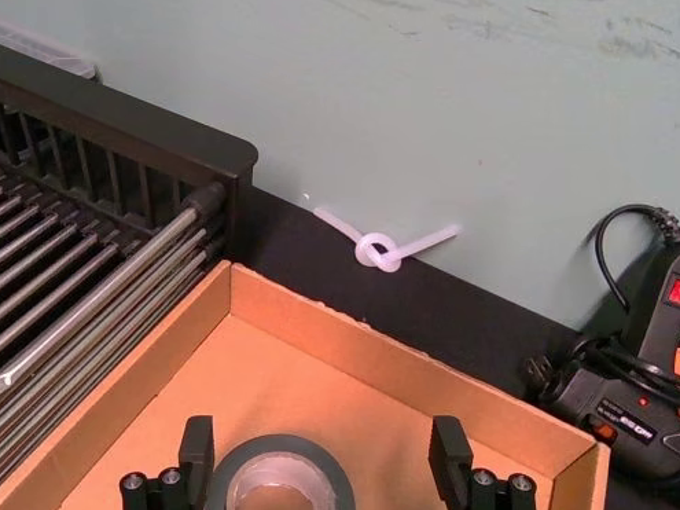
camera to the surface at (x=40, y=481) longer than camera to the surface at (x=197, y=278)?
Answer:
No
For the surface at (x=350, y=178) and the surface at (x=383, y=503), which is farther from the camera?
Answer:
The surface at (x=350, y=178), I'd say.
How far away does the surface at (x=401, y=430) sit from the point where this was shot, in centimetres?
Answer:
The surface at (x=401, y=430) sits about 27.2cm away.
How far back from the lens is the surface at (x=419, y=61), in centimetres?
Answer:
It's roughly 28.7cm from the lens.
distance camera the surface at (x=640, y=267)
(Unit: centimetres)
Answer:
About 28.9cm from the camera.
